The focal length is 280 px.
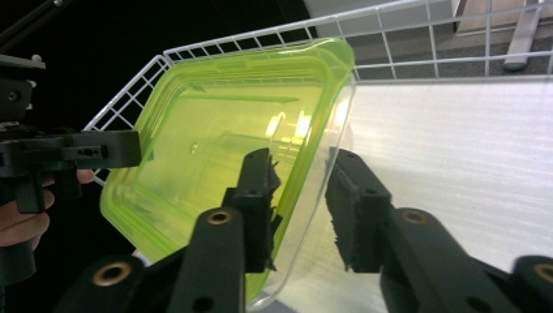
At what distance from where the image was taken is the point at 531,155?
0.969 feet

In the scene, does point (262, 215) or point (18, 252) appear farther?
point (18, 252)

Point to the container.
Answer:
[222, 137]

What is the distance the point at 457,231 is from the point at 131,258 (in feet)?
1.053

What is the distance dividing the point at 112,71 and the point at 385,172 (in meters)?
1.037

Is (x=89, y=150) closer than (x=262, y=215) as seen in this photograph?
No

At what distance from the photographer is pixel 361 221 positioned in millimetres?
77

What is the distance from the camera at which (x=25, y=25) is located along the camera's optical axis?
86.1 centimetres

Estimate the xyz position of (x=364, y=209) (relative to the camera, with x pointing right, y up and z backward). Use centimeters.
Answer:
(2.4, -1.4, -7.6)

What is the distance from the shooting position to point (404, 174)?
356mm

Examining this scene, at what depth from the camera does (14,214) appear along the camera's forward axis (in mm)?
203

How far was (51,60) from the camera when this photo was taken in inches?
35.69

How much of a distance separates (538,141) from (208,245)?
0.379 meters

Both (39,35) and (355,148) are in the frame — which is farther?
(39,35)

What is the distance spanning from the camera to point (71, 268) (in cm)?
109.0

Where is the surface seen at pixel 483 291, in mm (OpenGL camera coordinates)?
(37, -24, -50)

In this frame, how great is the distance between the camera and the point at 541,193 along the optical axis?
0.272m

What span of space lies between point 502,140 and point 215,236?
1.225ft
